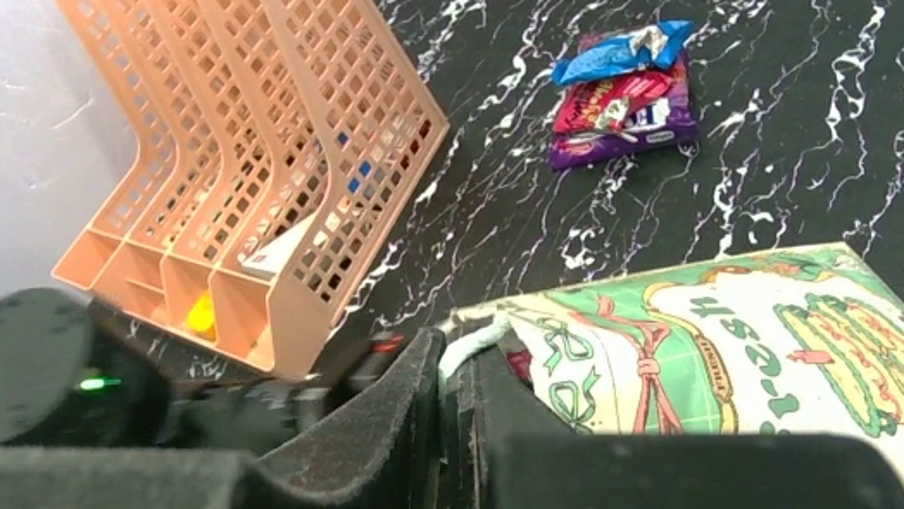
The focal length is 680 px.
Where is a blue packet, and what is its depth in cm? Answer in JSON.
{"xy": [652, 47], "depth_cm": 56.6}
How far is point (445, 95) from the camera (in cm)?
76.4
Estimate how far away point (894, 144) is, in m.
0.51
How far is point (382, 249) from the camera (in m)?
0.67
